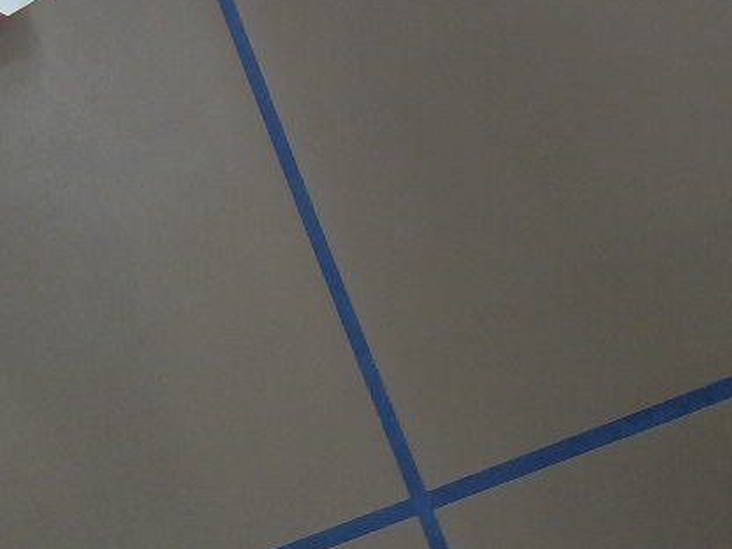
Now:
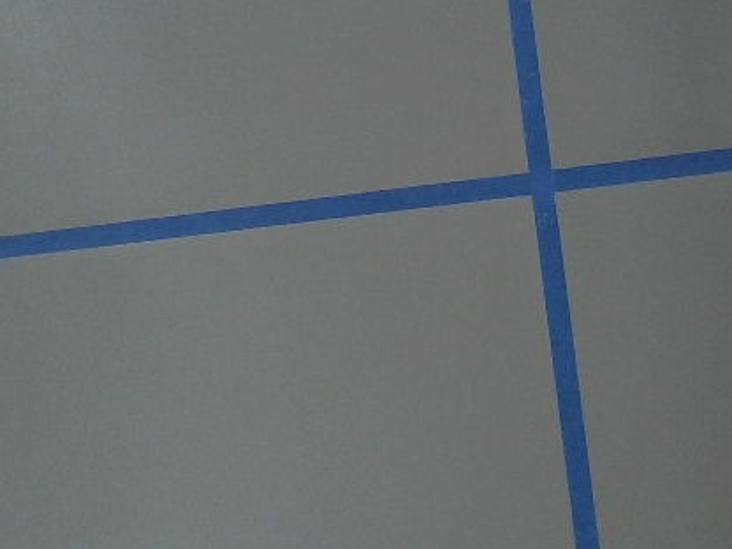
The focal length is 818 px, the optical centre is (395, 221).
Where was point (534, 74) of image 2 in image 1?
[394, 419]
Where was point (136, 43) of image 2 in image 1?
[115, 462]
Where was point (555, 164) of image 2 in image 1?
[428, 487]
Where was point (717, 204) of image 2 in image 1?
[558, 491]
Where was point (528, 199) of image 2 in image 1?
[416, 519]
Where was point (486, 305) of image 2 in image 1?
out of view
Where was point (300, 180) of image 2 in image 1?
[249, 541]
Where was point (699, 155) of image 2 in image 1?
[534, 454]
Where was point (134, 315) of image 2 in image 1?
out of view
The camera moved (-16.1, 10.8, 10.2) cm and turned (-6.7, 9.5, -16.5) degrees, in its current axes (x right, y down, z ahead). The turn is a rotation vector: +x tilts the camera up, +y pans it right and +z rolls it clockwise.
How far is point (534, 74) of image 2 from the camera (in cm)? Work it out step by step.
Same point in image 1: (394, 419)
Lens distortion: small
Corrected for the turn = (394, 419) rotated by (6.7, -9.5, 16.5) degrees = (217, 296)
Shift in x = 217 - 534 = -317 px
Pixels from centre = 217 - 395 = -178 px
Depth = (focal length × move right - pixels from centre × move ahead) / shift = (818 × (-16.1) - (-178) × 10.2) / (-317) = (-13169.8 - (-1815.6)) / (-317) = -11354.2 / (-317) = 35.8 cm
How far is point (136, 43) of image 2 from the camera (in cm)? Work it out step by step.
Same point in image 1: (115, 462)
Lens distortion: small
Corrected for the turn = (115, 462) rotated by (6.7, -9.5, 16.5) degrees = (-86, 264)
Shift in x = -86 - 136 = -222 px
Pixels from centre = -86 - 395 = -481 px
Depth = (focal length × move right - pixels from centre × move ahead) / shift = (818 × (-16.1) - (-481) × 10.2) / (-222) = (-13169.8 - (-4906.2)) / (-222) = -8263.6 / (-222) = 37.2 cm
